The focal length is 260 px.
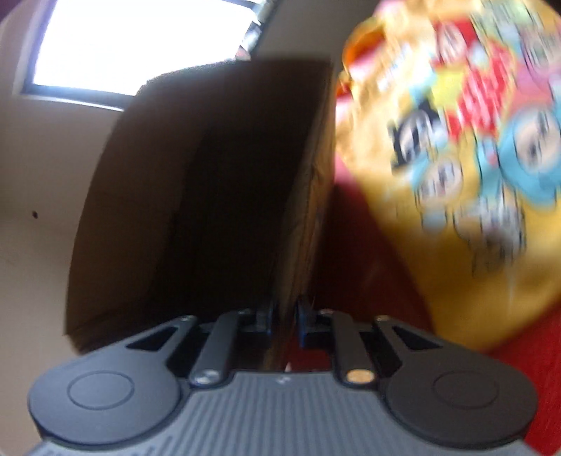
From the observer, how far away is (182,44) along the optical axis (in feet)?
3.147

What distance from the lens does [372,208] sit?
255 millimetres

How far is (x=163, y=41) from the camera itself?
927 millimetres

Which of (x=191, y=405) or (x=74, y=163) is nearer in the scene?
(x=191, y=405)

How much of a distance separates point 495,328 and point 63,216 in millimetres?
1954

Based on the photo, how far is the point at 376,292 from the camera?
220 millimetres

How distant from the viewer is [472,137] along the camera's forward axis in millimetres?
148

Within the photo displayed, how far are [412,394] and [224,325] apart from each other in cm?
6.3

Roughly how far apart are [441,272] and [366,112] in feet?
0.788

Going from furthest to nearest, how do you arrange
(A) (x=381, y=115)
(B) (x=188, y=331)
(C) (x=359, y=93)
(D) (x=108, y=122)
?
(D) (x=108, y=122)
(C) (x=359, y=93)
(A) (x=381, y=115)
(B) (x=188, y=331)

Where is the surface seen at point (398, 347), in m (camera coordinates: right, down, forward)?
(0.035, 0.032, 0.068)

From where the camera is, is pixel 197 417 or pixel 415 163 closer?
pixel 197 417

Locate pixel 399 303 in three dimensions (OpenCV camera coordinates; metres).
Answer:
(0.094, 0.050, 0.190)

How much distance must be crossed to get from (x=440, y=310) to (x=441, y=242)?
0.050 metres

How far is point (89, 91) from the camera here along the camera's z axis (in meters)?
0.937

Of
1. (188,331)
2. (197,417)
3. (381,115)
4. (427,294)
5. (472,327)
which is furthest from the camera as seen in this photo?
(381,115)

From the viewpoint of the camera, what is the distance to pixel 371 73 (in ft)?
0.975

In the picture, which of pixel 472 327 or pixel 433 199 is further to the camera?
pixel 433 199

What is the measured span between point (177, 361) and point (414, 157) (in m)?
0.238

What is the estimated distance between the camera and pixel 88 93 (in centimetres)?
94.1

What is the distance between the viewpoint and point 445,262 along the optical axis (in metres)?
0.156

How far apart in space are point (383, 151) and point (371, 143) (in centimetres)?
3.1

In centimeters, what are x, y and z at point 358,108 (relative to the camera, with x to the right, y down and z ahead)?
(10.6, -18.6, 32.0)
